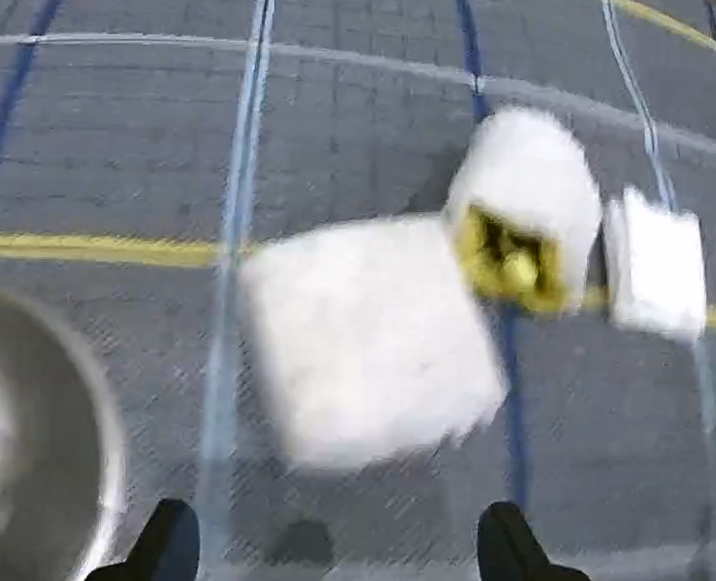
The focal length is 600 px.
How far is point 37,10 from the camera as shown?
23.9 cm

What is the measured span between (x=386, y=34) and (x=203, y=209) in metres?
0.132

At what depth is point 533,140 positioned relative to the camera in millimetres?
215

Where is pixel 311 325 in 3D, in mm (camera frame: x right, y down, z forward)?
(-14, 10, 175)

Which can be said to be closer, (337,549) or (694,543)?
(337,549)

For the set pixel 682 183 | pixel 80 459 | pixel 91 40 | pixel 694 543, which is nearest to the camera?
pixel 80 459

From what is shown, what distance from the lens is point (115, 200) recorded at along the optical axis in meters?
0.210

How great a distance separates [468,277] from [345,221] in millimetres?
50

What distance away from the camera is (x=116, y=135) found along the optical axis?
0.724ft

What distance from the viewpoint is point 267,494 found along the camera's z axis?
17.8 centimetres

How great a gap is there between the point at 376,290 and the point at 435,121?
0.357 ft

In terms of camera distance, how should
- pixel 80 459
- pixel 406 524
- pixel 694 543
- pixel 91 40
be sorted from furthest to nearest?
pixel 91 40
pixel 694 543
pixel 406 524
pixel 80 459

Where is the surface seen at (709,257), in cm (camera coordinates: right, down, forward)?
(17.9, -2.0, 26.8)

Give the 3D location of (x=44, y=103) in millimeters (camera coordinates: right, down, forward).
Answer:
(-130, -82, 219)

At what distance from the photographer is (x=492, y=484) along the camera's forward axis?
19.5 cm

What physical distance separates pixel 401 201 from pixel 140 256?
0.336 ft

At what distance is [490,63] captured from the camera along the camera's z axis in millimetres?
283

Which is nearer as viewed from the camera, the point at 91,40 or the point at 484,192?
the point at 484,192

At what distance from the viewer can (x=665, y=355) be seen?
0.237 meters

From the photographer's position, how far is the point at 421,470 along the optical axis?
192 mm

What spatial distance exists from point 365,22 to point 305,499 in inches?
8.66

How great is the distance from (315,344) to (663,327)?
156 millimetres
